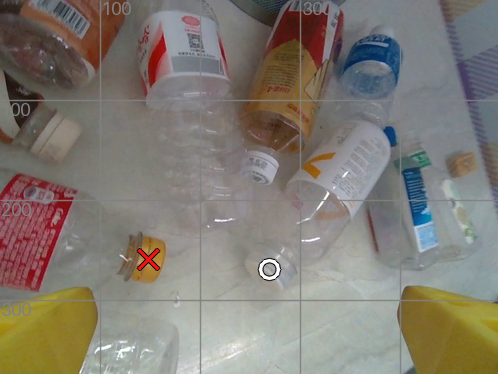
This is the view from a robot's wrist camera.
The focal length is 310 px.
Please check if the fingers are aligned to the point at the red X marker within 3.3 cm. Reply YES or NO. NO
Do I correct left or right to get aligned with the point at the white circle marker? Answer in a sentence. Measured against the claw, the point at the white circle marker lies right.
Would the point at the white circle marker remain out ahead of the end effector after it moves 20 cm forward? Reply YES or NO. NO
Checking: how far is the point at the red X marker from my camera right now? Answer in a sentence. The depth of the point at the red X marker is 19.2 cm.
